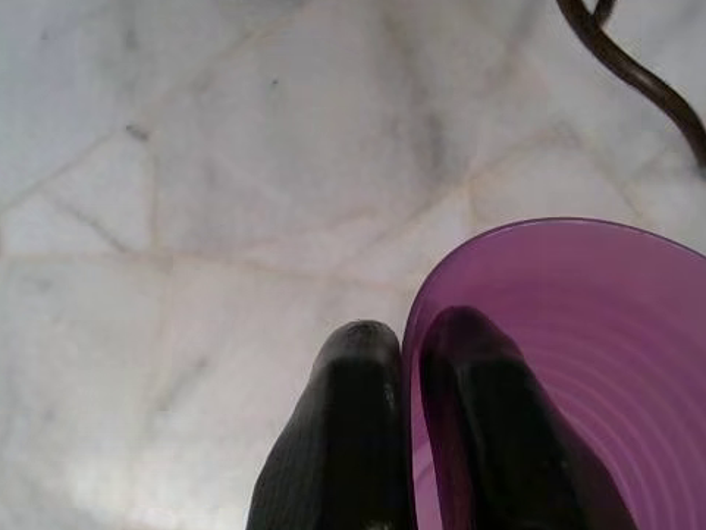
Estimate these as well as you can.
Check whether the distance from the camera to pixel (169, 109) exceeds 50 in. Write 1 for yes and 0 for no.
0
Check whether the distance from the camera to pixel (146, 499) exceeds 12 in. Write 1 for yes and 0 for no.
1
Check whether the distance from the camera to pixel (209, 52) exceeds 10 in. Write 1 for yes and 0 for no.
1
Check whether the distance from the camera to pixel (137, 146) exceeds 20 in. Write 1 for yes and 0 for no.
1
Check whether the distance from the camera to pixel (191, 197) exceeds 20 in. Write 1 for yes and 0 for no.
1
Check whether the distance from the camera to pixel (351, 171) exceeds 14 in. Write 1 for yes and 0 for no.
1
